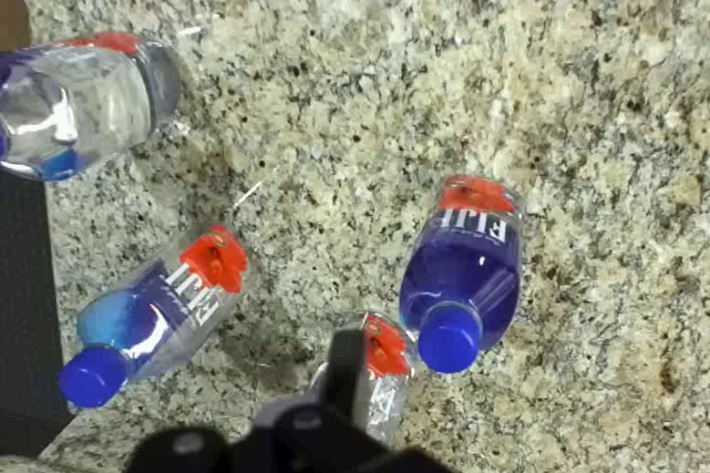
**Starting from the centre of the picture, which direction leads toward the blue-capped bottle located at column 462, row 276, left or right? Return JSON.**
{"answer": "right"}

**Explaining to a person looking back at the camera: is the blue-capped bottle located at column 462, row 276 on their right or left relative to the similar bottle located at column 150, row 322? Return JSON.**
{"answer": "left"}

**If the similar bottle located at column 150, row 322 were pushed directly toward the centre of the photo, which way would it move in the image, right or left? Return JSON.**
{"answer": "right"}

